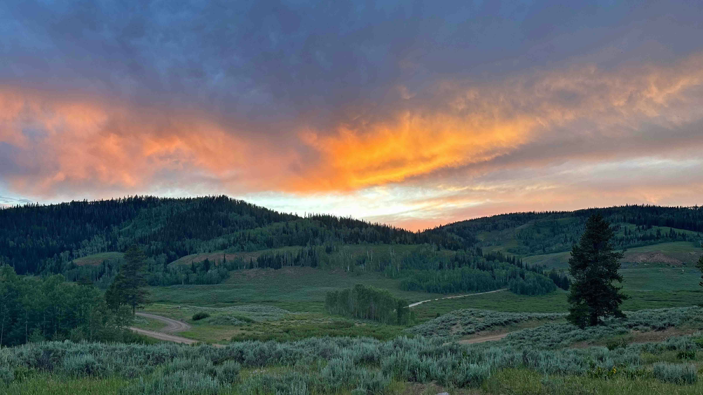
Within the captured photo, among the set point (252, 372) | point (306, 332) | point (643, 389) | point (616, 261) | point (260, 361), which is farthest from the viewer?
point (306, 332)

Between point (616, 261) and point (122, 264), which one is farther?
point (122, 264)

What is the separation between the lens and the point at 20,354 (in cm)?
1330

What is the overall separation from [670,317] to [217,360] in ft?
128

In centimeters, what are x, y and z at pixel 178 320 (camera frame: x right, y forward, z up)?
(-3383, 7194, -2407)

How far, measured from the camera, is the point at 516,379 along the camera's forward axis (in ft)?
31.1

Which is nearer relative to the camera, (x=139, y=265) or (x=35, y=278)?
(x=35, y=278)

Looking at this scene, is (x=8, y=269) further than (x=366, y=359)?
Yes

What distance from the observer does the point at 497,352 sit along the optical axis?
43.1ft

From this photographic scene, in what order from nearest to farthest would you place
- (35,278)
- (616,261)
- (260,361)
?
(260,361), (616,261), (35,278)

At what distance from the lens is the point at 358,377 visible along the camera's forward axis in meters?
9.42

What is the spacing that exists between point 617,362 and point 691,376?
380cm

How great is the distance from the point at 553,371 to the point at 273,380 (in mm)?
7923

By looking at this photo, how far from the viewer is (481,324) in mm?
51094

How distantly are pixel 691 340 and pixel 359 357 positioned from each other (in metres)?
17.3

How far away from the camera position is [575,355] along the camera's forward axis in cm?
1432

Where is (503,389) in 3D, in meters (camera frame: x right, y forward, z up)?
(3.68, 8.88, -4.63)

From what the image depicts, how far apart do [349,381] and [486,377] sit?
359 centimetres

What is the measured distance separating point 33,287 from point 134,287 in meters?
22.6

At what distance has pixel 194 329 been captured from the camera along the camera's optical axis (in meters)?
58.5

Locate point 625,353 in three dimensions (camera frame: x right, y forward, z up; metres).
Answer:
(11.09, 14.91, -6.35)

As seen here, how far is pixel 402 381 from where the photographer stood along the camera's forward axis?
32.0 feet

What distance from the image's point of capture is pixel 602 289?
116ft
